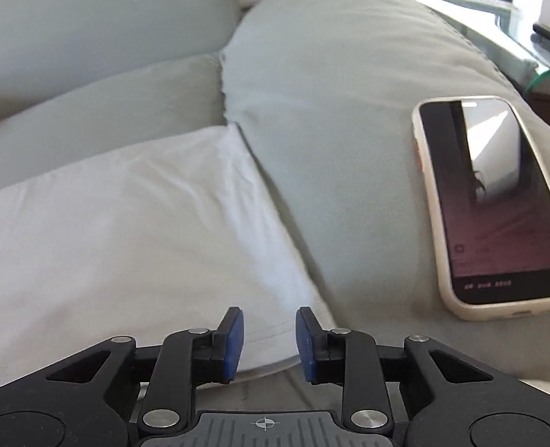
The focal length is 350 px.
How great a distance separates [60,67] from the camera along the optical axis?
20.60 inches

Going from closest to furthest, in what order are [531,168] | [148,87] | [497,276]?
1. [497,276]
2. [531,168]
3. [148,87]

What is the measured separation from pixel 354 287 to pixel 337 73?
209 mm

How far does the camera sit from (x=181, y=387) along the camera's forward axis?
0.219ft

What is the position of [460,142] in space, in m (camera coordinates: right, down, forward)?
(0.117, -0.052, 0.196)

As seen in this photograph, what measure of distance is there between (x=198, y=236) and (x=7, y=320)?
0.517ft

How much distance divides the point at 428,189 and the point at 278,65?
245 mm

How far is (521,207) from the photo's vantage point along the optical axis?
0.521 ft

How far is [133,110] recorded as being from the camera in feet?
1.373

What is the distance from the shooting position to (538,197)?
0.158 metres

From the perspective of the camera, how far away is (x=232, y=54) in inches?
18.93

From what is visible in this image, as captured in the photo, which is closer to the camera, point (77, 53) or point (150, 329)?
point (150, 329)

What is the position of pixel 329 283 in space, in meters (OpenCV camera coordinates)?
(0.031, 0.034, 0.195)

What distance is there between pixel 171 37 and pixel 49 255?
452 millimetres

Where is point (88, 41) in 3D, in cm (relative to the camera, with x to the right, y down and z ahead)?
(-33.4, -33.5, 51.2)

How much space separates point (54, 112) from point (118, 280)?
41.3 centimetres

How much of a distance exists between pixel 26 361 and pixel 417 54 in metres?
0.401

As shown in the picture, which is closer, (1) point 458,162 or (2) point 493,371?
(2) point 493,371

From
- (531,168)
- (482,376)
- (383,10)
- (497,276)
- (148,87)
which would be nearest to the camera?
(482,376)

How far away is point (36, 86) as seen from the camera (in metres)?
0.529

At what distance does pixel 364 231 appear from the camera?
0.658 feet

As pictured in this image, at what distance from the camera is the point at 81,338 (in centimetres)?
18.2

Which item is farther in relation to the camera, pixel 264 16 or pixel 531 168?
pixel 264 16
